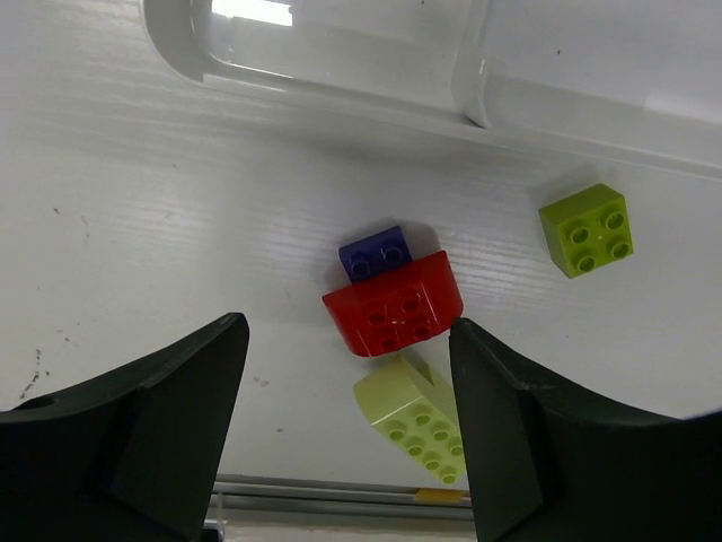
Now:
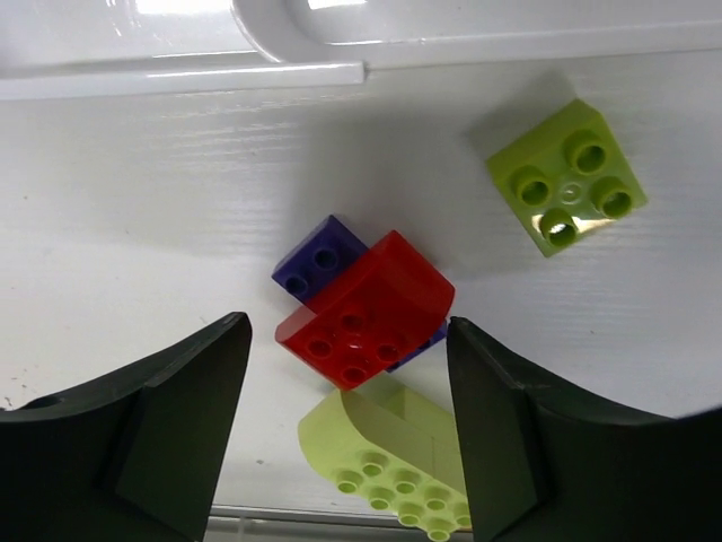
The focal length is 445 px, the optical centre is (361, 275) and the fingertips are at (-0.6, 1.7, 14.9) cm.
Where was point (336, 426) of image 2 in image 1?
[397, 382]
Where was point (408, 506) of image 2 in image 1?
[431, 455]
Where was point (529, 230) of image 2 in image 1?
[568, 259]
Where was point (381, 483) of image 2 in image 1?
[420, 433]
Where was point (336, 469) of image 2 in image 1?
[388, 421]
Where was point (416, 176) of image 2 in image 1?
[491, 211]
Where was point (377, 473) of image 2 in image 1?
[424, 423]
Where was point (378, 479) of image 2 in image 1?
[421, 429]
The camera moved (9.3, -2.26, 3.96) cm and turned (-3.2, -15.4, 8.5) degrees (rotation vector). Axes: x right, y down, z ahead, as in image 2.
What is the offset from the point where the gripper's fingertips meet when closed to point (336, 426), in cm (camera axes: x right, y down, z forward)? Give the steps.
Match in image 1: (397, 382)
Lens distortion: small
Corrected for the turn = (397, 382) rotated by (3.2, 15.4, -8.5) degrees = (536, 346)
Disparity in x = 536 - 336 = 200 px
Pixels from centre = 536 - 361 = 175 px
Depth = (focal length × move right - pixels from centre × move ahead) / disparity = (445 × 9.3 - 175 × 3.96) / 200 = (4138.5 - 693) / 200 = 3445.5 / 200 = 17.2 cm
Right of the camera = (x - centre x) × depth / focal length = (336 - 361) × 17.2 / 445 = -1.0 cm
Down from the camera = (y - centre y) × depth / focal length = (426 - 275) × 17.2 / 445 = 5.8 cm
From the fingertips = (right, down, depth) - fingertips = (-1.0, 5.8, 17.2) - (-0.6, 1.7, 14.9) = (-0.4, 4.1, 2.3) cm
Between the fingers? no
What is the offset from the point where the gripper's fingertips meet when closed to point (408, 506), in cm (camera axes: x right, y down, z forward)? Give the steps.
Match in image 1: (431, 455)
Lens distortion: small
Corrected for the turn = (431, 455) rotated by (3.2, 15.4, -8.5) degrees = (586, 419)
Disparity in x = 586 - 408 = 178 px
Pixels from centre = 586 - 361 = 225 px
Depth = (focal length × move right - pixels from centre × move ahead) / disparity = (445 × 9.3 - 225 × 3.96) / 178 = (4138.5 - 891) / 178 = 3247.5 / 178 = 18.2 cm
Right of the camera = (x - centre x) × depth / focal length = (408 - 361) × 18.2 / 445 = 1.9 cm
Down from the camera = (y - centre y) × depth / focal length = (506 - 275) × 18.2 / 445 = 9.4 cm
From the fingertips = (right, down, depth) - fingertips = (1.9, 9.4, 18.2) - (-0.6, 1.7, 14.9) = (2.5, 7.7, 3.3) cm
Between the fingers? no
